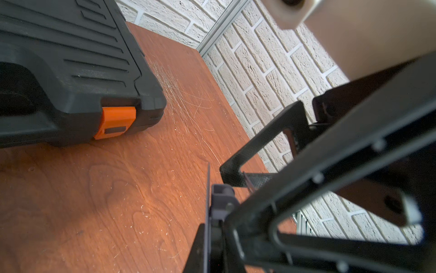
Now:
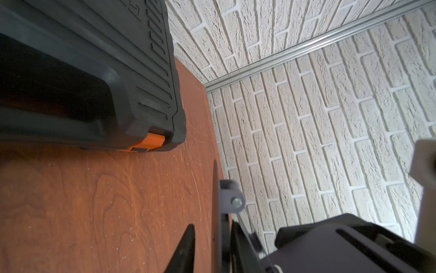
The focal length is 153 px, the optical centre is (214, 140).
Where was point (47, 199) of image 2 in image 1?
[38, 200]
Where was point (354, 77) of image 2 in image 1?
out of view
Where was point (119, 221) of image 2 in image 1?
[125, 203]
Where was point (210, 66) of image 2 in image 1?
[193, 23]
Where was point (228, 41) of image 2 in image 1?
out of view
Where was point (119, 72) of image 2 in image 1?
[33, 50]
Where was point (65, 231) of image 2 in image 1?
[66, 223]
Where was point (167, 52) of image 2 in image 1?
[109, 17]
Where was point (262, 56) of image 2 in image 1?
out of view
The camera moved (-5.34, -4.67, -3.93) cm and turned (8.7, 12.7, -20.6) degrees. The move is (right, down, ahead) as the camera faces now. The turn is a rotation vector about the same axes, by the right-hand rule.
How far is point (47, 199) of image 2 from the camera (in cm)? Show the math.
Match in image 1: (38, 200)
Lens distortion: small, but non-square pixels can throw off triangulation
Estimated depth: about 13.7 cm
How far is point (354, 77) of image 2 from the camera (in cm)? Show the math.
Match in image 1: out of view, so can't triangulate
Estimated depth: about 53.5 cm
